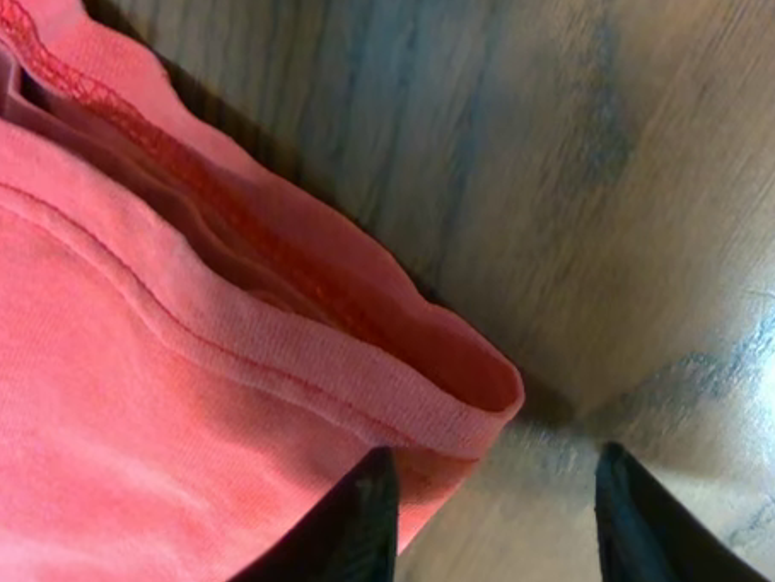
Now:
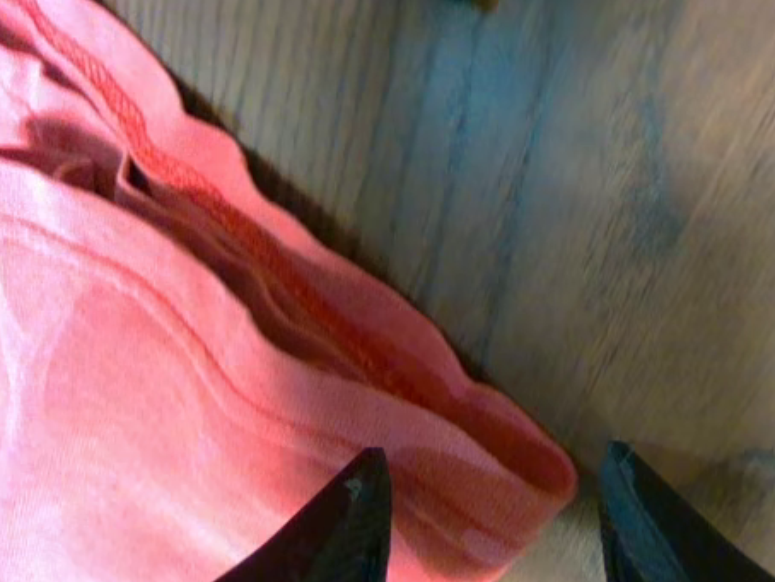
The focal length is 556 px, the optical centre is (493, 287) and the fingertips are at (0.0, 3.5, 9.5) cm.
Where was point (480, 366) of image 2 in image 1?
[433, 288]
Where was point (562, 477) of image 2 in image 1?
[512, 390]
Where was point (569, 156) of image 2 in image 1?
[523, 76]
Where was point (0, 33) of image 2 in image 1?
out of view
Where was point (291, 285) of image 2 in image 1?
[227, 212]
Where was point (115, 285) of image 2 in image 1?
[17, 214]
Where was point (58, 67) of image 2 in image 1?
out of view
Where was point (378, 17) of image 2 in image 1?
out of view
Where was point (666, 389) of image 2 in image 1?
[615, 303]
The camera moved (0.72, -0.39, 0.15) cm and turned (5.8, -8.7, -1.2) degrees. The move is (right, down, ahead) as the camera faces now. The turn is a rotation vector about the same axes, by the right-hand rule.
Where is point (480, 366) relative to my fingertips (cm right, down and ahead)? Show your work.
In image 1: (433, 288)
Lens distortion: small
Without the rotation = (433, 288) rotated by (-5.8, 8.7, 1.2) degrees = (517, 344)
Disparity in x = 517 - 480 = 37 px
Pixels from centre = 517 - 493 = 24 px
Depth = (focal length × move right - pixels from centre × move ahead) / disparity = (556 × 0.72 - 24 × 0.15) / 37 = (400.32 - 3.6) / 37 = 396.72 / 37 = 10.7 cm
Right of the camera = (x - centre x) × depth / focal length = (480 - 493) × 10.7 / 556 = -0.3 cm
Down from the camera = (y - centre y) × depth / focal length = (366 - 287) × 10.7 / 556 = 1.5 cm
From the fingertips = (right, down, depth) - fingertips = (-0.3, 1.5, 10.7) - (0.0, 3.5, 9.5) = (-0.3, -2.0, 1.2) cm
If I closed now, would that point be between the fingertips? no
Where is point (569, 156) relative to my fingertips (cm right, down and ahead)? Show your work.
In image 1: (523, 76)
Lens distortion: small
Without the rotation = (523, 76) rotated by (-5.8, 8.7, 1.2) degrees = (611, 136)
Disparity in x = 611 - 569 = 42 px
Pixels from centre = 611 - 493 = 118 px
Depth = (focal length × move right - pixels from centre × move ahead) / disparity = (556 × 0.72 - 118 × 0.15) / 42 = (400.32 - 17.7) / 42 = 382.62 / 42 = 9.1 cm
Right of the camera = (x - centre x) × depth / focal length = (569 - 493) × 9.1 / 556 = 1.2 cm
Down from the camera = (y - centre y) × depth / focal length = (156 - 287) × 9.1 / 556 = -2.1 cm
From the fingertips = (right, down, depth) - fingertips = (1.2, -2.1, 9.1) - (0.0, 3.5, 9.5) = (1.2, -5.6, -0.4) cm
If I closed now, would that point be between the fingertips? no
